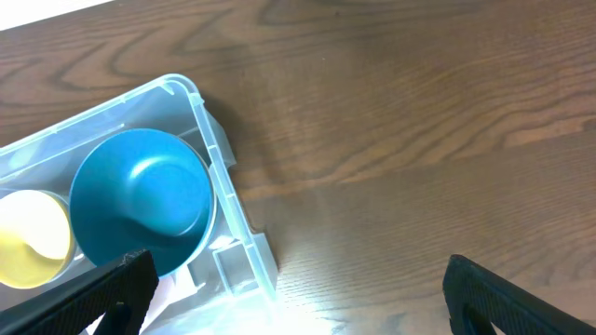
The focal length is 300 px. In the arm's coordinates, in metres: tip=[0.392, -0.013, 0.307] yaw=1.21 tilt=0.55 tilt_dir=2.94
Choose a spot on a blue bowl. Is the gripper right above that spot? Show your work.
Blue bowl: pixel (143, 196)
Where the gripper would land: (318, 218)
Offset right in the picture ≈ -0.228 m
Offset up in the picture ≈ 0.026 m
Picture right, in the arm's axes = (cos(yaw), sin(yaw)) = (cos(1.21), sin(1.21)) = (0.353, 0.936)
Picture up, in the arm's axes = (-sin(yaw), cos(yaw)) = (-0.936, 0.353)
Move = offset right × picture right + offset up × picture up = -0.228 × (0.353, 0.936) + 0.026 × (-0.936, 0.353) = (-0.105, -0.204) m
New position = tip + move = (0.392, -0.013) + (-0.105, -0.204) = (0.287, -0.217) m
Length of the move = √((-0.105)² + (-0.204)²) = 0.229 m
Lined up (within 0.02 m)? 0.229 ≥ 0.02, so no
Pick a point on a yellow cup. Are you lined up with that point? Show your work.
Yellow cup: pixel (38, 246)
Where the gripper would land: (318, 218)
Offset right in the picture ≈ -0.357 m
Offset up in the picture ≈ -0.037 m
Picture right, in the arm's axes = (cos(yaw), sin(yaw)) = (cos(1.21), sin(1.21)) = (0.353, 0.936)
Picture up, in the arm's axes = (-sin(yaw), cos(yaw)) = (-0.936, 0.353)
Move = offset right × picture right + offset up × picture up = -0.357 × (0.353, 0.936) + (-0.037) × (-0.936, 0.353) = (-0.091, -0.347) m
New position = tip + move = (0.392, -0.013) + (-0.091, -0.347) = (0.301, -0.360) m
Length of the move = √((-0.091)² + (-0.347)²) = 0.359 m
Lined up (within 0.02 m)? 0.359 ≥ 0.02, so no
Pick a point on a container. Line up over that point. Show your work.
Container: pixel (224, 298)
Where the gripper would land: (318, 218)
Offset right in the picture ≈ -0.127 m
Offset up in the picture ≈ -0.110 m
Picture right, in the arm's axes = (cos(yaw), sin(yaw)) = (cos(1.21), sin(1.21)) = (0.353, 0.936)
Picture up, in the arm's axes = (-sin(yaw), cos(yaw)) = (-0.936, 0.353)
Move = offset right × picture right + offset up × picture up = -0.127 × (0.353, 0.936) + (-0.110) × (-0.936, 0.353) = (0.058, -0.158) m
New position = tip + move = (0.392, -0.013) + (0.058, -0.158) = (0.450, -0.171) m
Length of the move = √(0.058² + (-0.158)²) = 0.168 m
Already lined up (within 0.02 m)? 0.168 ≥ 0.02, so no
